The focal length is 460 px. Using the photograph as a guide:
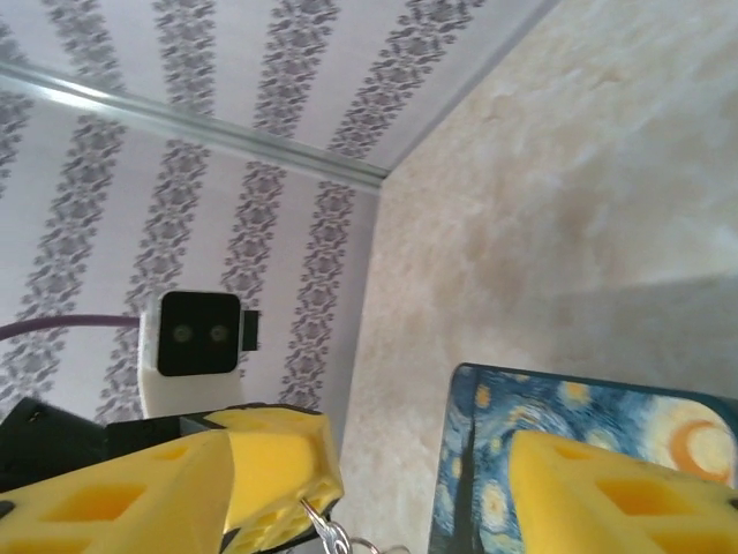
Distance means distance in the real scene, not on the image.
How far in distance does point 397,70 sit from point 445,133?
0.103 m

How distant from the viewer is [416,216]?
2.034 ft

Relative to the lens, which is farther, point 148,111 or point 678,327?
point 148,111

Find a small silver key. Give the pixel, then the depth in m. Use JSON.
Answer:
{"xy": [316, 525], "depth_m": 0.159}

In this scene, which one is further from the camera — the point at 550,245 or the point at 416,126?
the point at 416,126

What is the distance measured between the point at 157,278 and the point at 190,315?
0.577m

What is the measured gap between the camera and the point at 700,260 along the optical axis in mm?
226

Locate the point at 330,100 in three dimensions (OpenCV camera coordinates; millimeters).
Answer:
(-58, -268, 671)

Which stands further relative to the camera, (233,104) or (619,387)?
(233,104)

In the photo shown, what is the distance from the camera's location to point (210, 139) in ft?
2.561

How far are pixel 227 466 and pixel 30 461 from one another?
0.200 metres

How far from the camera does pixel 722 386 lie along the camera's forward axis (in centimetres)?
20.4

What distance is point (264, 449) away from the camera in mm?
158

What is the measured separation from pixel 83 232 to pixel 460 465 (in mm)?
697

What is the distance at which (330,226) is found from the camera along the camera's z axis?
840 millimetres

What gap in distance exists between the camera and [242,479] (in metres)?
0.155

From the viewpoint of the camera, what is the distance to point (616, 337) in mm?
266

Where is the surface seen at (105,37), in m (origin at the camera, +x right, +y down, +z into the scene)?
(-0.355, -0.328, 0.603)
